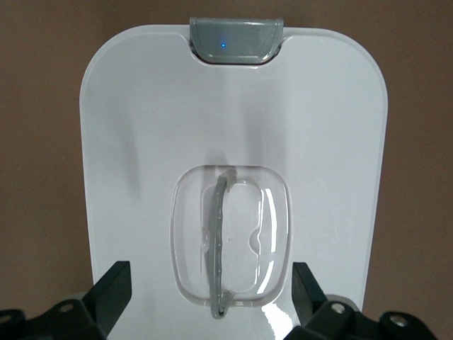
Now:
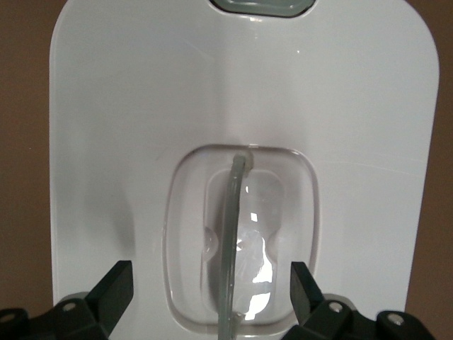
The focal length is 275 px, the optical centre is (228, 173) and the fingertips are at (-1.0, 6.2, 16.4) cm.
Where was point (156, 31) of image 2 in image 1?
[156, 81]
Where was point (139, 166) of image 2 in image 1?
[150, 183]
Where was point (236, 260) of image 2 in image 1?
[223, 253]
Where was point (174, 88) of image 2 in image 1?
[172, 124]
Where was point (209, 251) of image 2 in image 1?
[206, 245]
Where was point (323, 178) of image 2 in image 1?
[294, 189]
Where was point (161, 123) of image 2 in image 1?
[164, 151]
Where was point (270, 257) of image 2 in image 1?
[253, 249]
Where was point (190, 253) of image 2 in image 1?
[191, 246]
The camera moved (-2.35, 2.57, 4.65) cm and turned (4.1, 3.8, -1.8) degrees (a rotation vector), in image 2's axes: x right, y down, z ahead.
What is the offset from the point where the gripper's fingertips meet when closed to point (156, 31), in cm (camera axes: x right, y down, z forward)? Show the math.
In image 1: (156, 81)
Lens distortion: small
Without the rotation = (156, 81) rotated by (-4.1, -3.8, 1.8) degrees = (141, 98)
Parallax in y = 98 - 31 = 67 px
Pixels from centre = 98 - 173 = -75 px
Depth = (focal length * move down - pixels from centre * move ahead) / parallax = (275 * 2.57 - (-75) * 4.65) / 67 = (706.75 - (-348.75)) / 67 = 1055.5 / 67 = 15.8 cm
Right of the camera = (x - centre x) * depth / focal length = (156 - 228) * 15.8 / 275 = -4.1 cm
Down from the camera = (y - centre y) * depth / focal length = (31 - 173) * 15.8 / 275 = -8.2 cm
From the fingertips = (right, down, depth) - fingertips = (-4.1, -8.2, 15.8) - (-1.0, 6.2, 16.4) = (-3.1, -14.4, -0.6) cm
Between the fingers? no
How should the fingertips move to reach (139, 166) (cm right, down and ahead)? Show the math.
In image 1: (150, 183)
Lens distortion: small
Without the rotation = (150, 183) rotated by (-4.1, -3.8, 1.8) degrees = (129, 200)
Parallax in y = 200 - 166 = 34 px
Pixels from centre = 200 - 173 = 27 px
Depth = (focal length * move down - pixels from centre * move ahead) / parallax = (275 * 2.57 - 27 * 4.65) / 34 = (706.75 - 125.55) / 34 = 581.2 / 34 = 17.1 cm
Right of the camera = (x - centre x) * depth / focal length = (139 - 228) * 17.1 / 275 = -5.5 cm
Down from the camera = (y - centre y) * depth / focal length = (166 - 173) * 17.1 / 275 = -0.4 cm
From the fingertips = (right, down, depth) - fingertips = (-5.5, -0.4, 17.1) - (-1.0, 6.2, 16.4) = (-4.5, -6.6, 0.7) cm
Between the fingers? no
